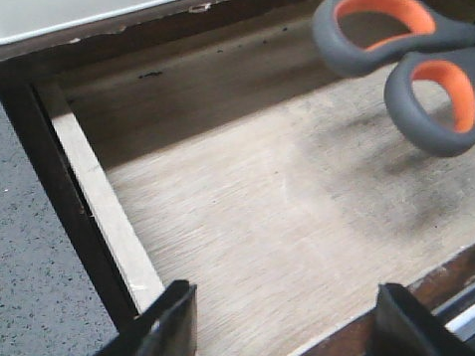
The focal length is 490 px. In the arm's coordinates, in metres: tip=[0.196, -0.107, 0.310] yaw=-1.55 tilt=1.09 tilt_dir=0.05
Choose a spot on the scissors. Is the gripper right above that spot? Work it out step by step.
Scissors: pixel (447, 52)
Spot straight below the gripper: (286, 347)
Error right in the image ~ 0.069 m
Error up in the image ~ 0.132 m
Image right, in the arm's axes = (cos(yaw), sin(yaw)) = (cos(-1.55), sin(-1.55)) = (0.021, -1.000)
Image up, in the arm's axes = (-sin(yaw), cos(yaw)) = (1.000, 0.021)
Move = error right * image right + error up * image up = 0.069 * (0.021, -1.000) + 0.132 * (1.000, 0.021) = (0.133, -0.066) m
Target = tip + move = (0.196, -0.107) + (0.133, -0.066) = (0.329, -0.173) m
Length of the move = sqrt(0.133**2 + (-0.066)**2) = 0.148 m
Lined up (within 0.02 m)? 0.148 >= 0.02, so no
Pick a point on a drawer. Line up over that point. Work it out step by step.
Drawer: pixel (248, 174)
Spot straight below the gripper: (286, 347)
Error right in the image ~ -0.022 m
Error up in the image ~ 0.124 m
Image right, in the arm's axes = (cos(yaw), sin(yaw)) = (cos(-1.55), sin(-1.55)) = (0.021, -1.000)
Image up, in the arm's axes = (-sin(yaw), cos(yaw)) = (1.000, 0.021)
Move = error right * image right + error up * image up = -0.022 * (0.021, -1.000) + 0.124 * (1.000, 0.021) = (0.124, 0.025) m
Target = tip + move = (0.196, -0.107) + (0.124, 0.025) = (0.320, -0.082) m
Length of the move = sqrt(0.124**2 + 0.025**2) = 0.126 m
Lined up before moving (within 0.02 m)? 0.126 >= 0.02, so no
